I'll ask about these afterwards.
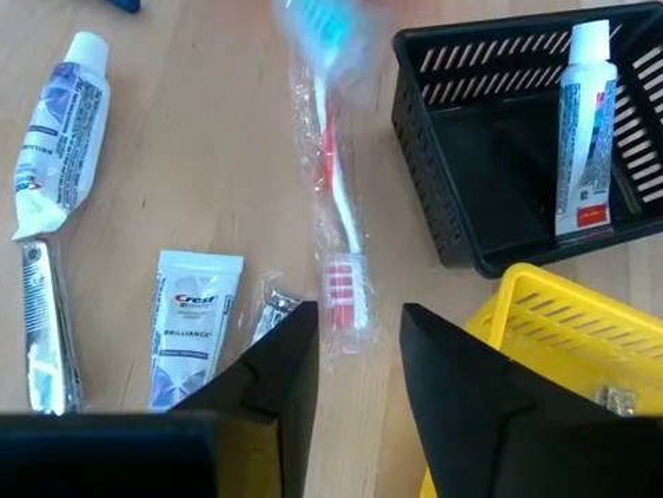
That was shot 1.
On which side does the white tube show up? right
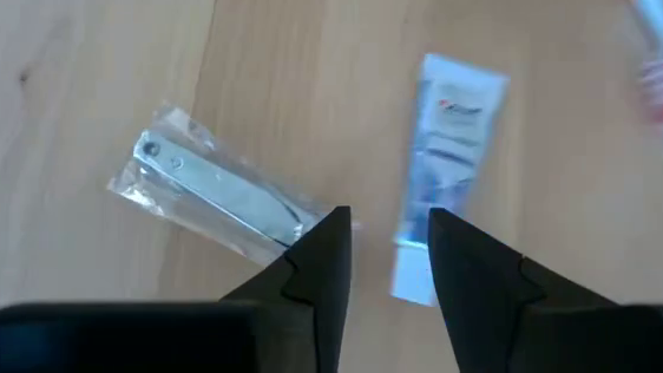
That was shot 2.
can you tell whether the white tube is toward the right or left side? right
